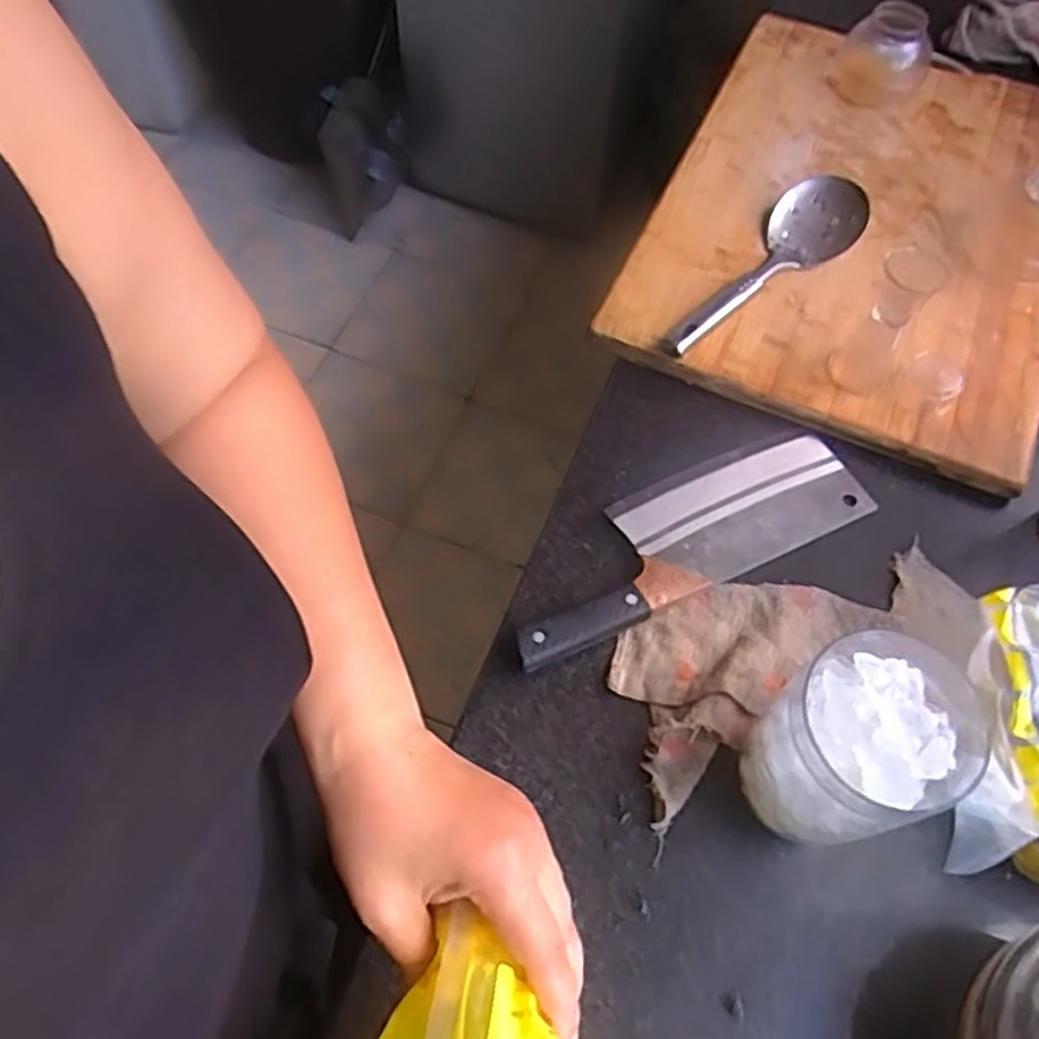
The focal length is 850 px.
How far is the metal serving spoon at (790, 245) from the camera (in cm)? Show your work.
Edge pixels: (661, 345), (870, 205)
Actual size parallel to the image plane ≈ 20.4 cm
Apparent size = √((870 − 661)² + (345 − 205)²) = 252 px
Depth = focal length × actual size / apparent size = 850 × 20.4 / 252 = 68.8 cm
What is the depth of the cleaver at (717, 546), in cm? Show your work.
Edge pixels: (515, 637), (856, 478)
Actual size parallel to the image plane ≈ 25.9 cm
Apparent size = √((856 − 515)² + (637 − 478)²) = 376 px
Depth = focal length × actual size / apparent size = 850 × 25.9 / 376 = 58.6 cm
